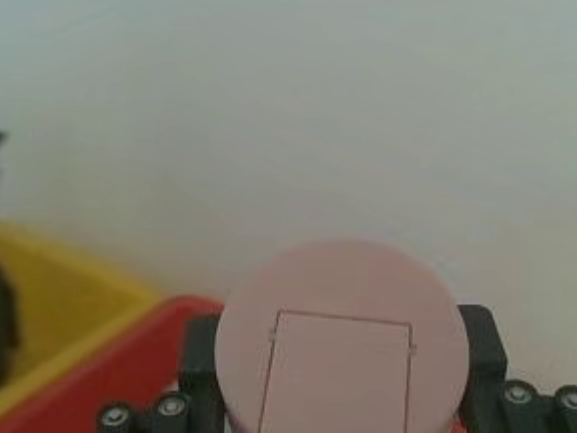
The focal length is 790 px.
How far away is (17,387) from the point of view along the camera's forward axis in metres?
0.360

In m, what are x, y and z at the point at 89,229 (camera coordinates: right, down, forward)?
(-0.130, 0.008, 0.518)

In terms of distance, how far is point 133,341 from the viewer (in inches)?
15.56

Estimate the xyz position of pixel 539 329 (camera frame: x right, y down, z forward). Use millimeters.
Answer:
(121, 54, 377)

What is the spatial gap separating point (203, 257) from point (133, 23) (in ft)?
0.471

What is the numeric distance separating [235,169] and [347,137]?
0.076 metres

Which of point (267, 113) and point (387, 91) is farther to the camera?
point (267, 113)

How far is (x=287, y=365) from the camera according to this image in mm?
155

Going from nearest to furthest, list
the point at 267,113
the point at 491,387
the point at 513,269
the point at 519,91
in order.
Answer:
the point at 491,387
the point at 519,91
the point at 513,269
the point at 267,113

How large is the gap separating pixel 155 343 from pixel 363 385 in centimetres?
27.4

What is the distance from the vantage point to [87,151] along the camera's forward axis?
0.492 metres

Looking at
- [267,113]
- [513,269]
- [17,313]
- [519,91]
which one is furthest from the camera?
[17,313]

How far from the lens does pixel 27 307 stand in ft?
1.582

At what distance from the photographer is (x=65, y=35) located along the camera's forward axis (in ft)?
1.519

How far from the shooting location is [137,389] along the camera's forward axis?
1.339ft

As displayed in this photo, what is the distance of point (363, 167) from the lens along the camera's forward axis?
40.2 cm

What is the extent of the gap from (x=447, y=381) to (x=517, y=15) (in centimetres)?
21.4

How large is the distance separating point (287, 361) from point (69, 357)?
9.89 inches

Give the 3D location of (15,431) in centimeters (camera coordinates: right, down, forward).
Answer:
(-11.7, 9.2, 34.2)

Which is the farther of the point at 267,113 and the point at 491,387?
the point at 267,113

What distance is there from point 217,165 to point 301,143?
0.190 ft

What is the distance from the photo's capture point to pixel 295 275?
16.6 cm

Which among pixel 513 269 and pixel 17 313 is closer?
pixel 513 269
